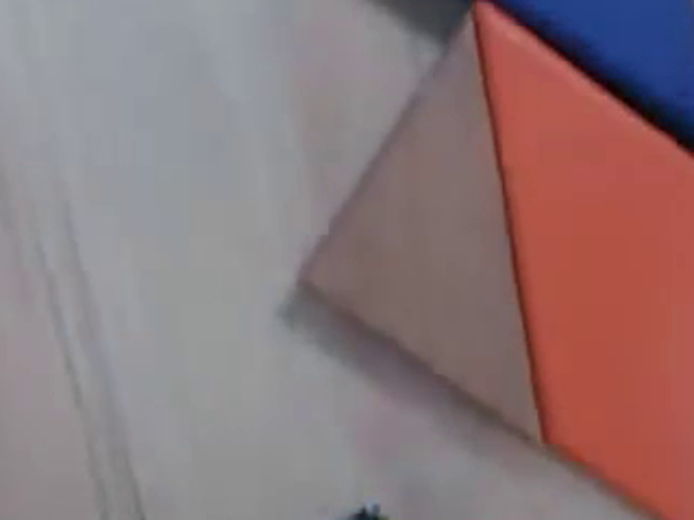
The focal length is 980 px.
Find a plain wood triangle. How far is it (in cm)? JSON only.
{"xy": [412, 260], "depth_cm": 11.6}
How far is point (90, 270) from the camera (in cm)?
11.9
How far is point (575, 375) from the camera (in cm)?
11.5
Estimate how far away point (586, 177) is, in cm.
11.2
